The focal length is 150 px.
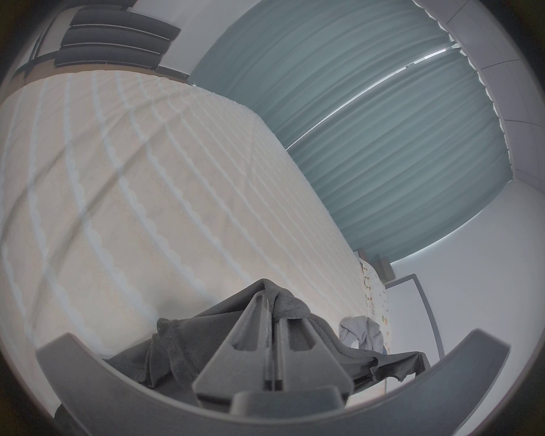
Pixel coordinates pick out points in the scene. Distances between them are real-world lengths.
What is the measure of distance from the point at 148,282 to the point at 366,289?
124.6 centimetres

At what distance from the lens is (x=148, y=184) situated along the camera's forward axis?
19.3cm

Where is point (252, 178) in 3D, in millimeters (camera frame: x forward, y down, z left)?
(457, -125, 63)

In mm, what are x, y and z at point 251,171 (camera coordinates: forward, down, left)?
(475, -153, 67)

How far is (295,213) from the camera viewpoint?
0.582 m

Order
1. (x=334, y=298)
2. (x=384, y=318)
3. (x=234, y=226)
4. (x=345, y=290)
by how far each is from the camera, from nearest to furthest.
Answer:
1. (x=234, y=226)
2. (x=334, y=298)
3. (x=345, y=290)
4. (x=384, y=318)

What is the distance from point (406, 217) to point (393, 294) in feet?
2.496

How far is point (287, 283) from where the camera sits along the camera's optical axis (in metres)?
0.344

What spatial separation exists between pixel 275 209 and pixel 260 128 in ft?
2.146

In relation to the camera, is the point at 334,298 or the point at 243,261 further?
the point at 334,298

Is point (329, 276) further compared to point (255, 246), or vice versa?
point (329, 276)

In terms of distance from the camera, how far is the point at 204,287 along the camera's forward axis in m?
0.196

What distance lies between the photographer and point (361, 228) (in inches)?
54.11

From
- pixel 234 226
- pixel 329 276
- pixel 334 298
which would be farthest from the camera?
pixel 329 276

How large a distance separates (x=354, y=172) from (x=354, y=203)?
0.297m

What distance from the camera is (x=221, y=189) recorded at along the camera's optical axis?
1.070 ft

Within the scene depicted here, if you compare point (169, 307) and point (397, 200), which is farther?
point (397, 200)

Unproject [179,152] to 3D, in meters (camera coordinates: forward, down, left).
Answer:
(0.273, -0.143, 0.202)

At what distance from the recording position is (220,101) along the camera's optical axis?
1.949 feet

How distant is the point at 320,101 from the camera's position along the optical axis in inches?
40.68

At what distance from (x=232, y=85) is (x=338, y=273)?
1.903 meters

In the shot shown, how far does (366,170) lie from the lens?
114.5 centimetres

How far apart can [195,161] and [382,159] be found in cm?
142.2
